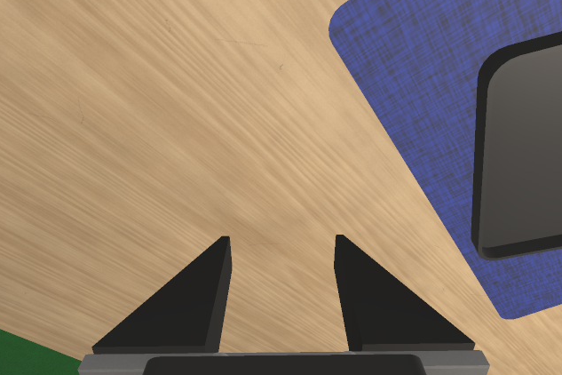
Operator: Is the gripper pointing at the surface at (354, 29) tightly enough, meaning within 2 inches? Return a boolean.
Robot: False
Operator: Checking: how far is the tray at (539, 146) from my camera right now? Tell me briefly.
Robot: About 9.3 inches.
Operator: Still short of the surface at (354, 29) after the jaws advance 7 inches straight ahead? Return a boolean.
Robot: False
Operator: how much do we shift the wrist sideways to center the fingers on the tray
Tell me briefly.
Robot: It comes to 6.1 inches right.
